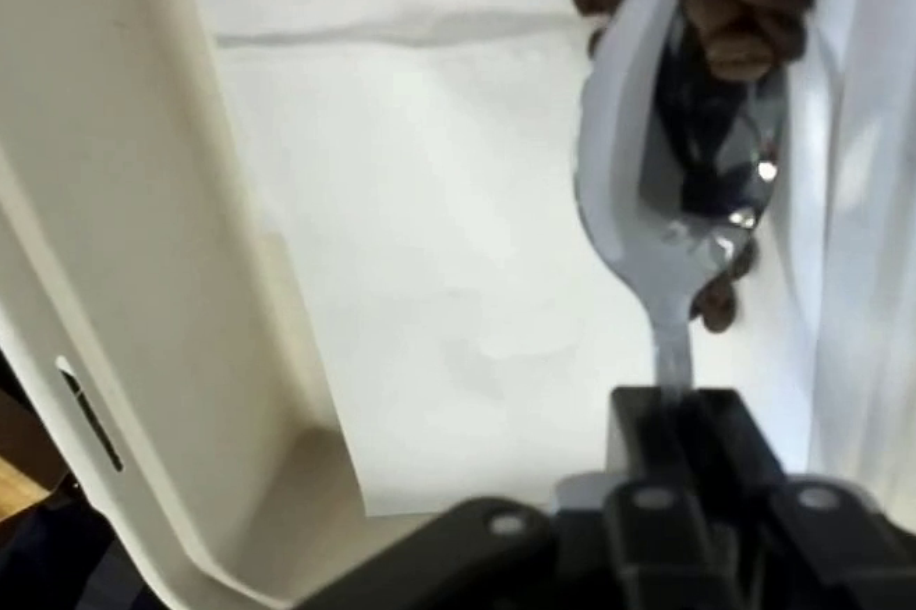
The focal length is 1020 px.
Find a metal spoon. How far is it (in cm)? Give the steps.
Pixel: (678, 153)
Edges: (577, 162), (777, 179)
Apparent size = sqrt((777 - 577)**2 + (179 - 162)**2) = 201 px
Real size ~ 3.4 cm
Depth = focal length * real size / apparent size = 1020 * 3.4 / 201 = 17.3 cm
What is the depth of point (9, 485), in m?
0.506
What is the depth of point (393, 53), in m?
0.183
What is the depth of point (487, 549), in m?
0.115
